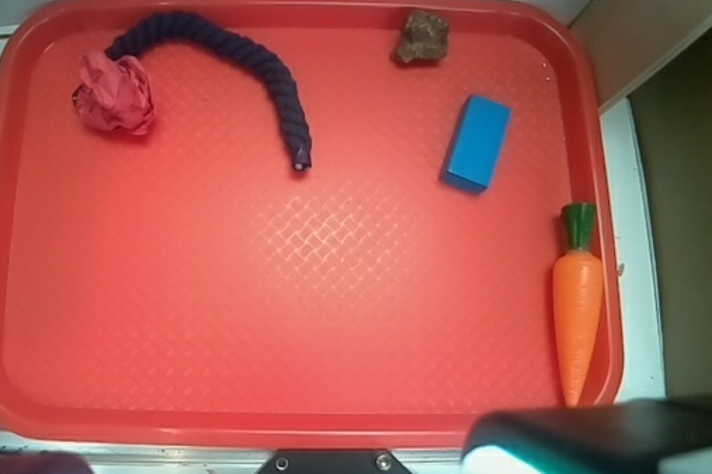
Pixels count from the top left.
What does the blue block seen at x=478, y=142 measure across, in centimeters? roughly 3.5cm
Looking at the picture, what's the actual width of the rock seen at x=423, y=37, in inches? roughly 1.4in
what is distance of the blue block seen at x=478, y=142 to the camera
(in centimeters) roughly 31.0cm
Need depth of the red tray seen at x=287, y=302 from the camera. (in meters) roughly 0.310m
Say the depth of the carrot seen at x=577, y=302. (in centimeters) roughly 29.3cm
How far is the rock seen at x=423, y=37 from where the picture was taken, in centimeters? roughly 31.4cm
